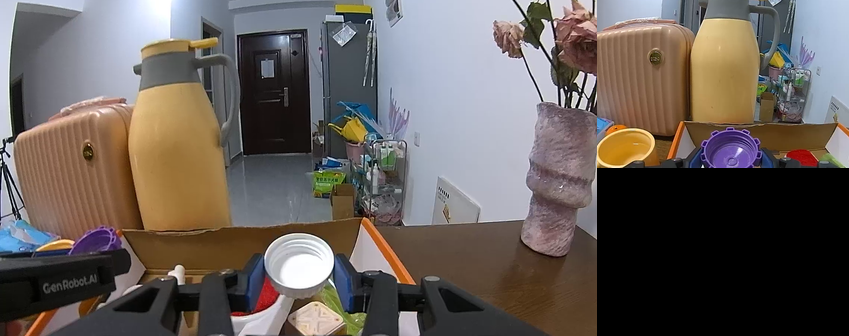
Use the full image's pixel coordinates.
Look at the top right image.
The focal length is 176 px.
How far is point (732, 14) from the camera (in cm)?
28.1
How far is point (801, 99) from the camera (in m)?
1.942
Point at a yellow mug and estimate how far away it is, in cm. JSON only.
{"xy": [622, 158], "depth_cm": 24.3}
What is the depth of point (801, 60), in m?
2.120
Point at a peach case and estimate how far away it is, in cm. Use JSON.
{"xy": [631, 79], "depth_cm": 30.2}
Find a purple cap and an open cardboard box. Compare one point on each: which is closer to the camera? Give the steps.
Purple cap: at (731, 157), depth ≈ 15.2 cm
Open cardboard box: at (759, 131), depth ≈ 32.6 cm
Compare the depths: 15.2 < 32.6
Closer: purple cap
